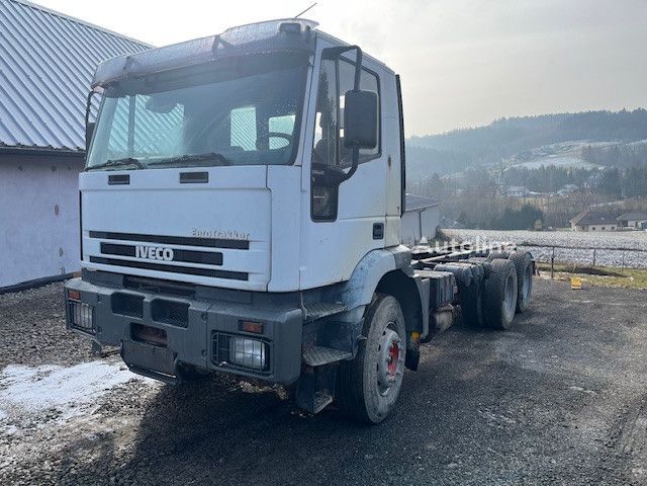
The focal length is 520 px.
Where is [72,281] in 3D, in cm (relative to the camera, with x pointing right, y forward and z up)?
(-226, 469, -35)

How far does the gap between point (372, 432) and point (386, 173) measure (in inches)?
89.5

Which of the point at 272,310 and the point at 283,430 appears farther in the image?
the point at 283,430

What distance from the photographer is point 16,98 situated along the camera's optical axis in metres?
11.1

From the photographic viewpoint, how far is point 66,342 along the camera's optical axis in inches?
272

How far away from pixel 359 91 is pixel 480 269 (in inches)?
195

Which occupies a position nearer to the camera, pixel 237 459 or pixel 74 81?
pixel 237 459

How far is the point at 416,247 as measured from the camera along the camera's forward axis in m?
9.45

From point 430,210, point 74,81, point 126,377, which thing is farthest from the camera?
point 430,210

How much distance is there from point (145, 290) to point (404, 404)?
268cm

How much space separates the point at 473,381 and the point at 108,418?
12.3 feet

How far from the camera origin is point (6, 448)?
4008mm

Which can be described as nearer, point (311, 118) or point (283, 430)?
point (311, 118)

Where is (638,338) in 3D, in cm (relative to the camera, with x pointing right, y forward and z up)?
(470, 777, -142)

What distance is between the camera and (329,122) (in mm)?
3879

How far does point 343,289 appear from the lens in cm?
421

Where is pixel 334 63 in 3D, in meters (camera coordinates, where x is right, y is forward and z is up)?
(0.08, 3.91, 1.35)

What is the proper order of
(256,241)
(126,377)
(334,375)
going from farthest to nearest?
1. (126,377)
2. (334,375)
3. (256,241)

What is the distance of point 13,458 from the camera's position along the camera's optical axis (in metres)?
3.85

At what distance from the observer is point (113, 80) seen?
4.48 m

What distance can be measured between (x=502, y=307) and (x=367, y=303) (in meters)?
4.45

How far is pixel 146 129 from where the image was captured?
429 cm

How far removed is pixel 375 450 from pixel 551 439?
1.49 metres
